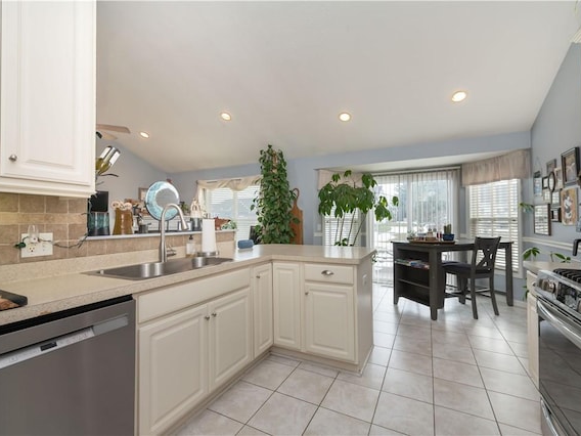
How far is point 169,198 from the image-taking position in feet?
7.23

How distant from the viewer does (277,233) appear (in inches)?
174

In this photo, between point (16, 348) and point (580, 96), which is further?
point (580, 96)

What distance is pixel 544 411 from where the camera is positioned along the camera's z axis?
137 centimetres

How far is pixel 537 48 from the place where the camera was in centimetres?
247

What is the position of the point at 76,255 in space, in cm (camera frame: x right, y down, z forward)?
(-116, 20, 153)

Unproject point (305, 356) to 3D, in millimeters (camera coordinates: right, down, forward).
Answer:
(123, 1111, 2217)

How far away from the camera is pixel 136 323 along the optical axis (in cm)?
126

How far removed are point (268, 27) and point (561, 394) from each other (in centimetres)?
326

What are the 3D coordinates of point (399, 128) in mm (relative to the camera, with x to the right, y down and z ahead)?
(1487, -1218, 3727)

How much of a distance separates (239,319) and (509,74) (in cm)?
343

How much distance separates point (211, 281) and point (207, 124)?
3.43 meters

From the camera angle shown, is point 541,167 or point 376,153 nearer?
point 541,167

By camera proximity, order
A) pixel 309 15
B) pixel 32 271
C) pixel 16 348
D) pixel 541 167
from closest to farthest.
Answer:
pixel 16 348
pixel 32 271
pixel 309 15
pixel 541 167

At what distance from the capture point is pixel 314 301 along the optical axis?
2.12 m

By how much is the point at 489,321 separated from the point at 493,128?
7.76 ft

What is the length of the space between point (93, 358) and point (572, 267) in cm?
249

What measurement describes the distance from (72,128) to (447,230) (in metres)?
3.94

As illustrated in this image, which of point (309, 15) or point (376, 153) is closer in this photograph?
point (309, 15)

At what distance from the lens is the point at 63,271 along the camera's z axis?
146cm

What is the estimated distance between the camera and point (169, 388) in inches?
55.3

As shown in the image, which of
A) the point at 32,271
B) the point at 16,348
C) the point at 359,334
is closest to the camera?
the point at 16,348

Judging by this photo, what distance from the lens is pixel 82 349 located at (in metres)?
1.04
